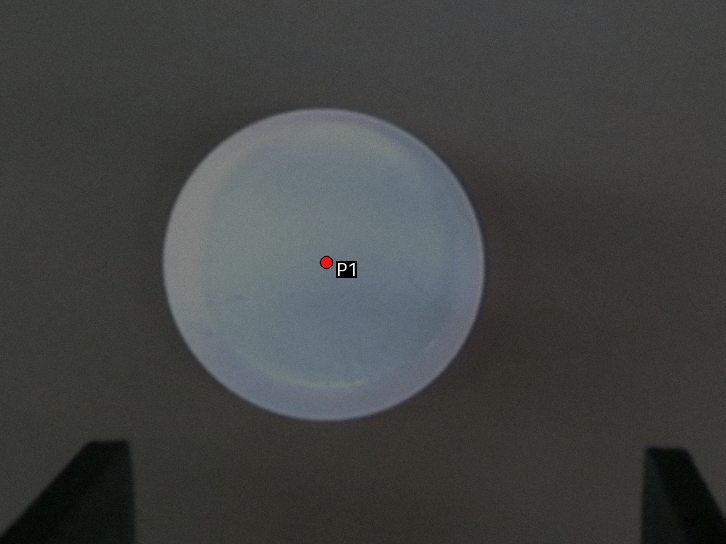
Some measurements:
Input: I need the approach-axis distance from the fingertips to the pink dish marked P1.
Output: ~34.8 cm
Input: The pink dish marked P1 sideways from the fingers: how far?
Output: left 6.1 cm
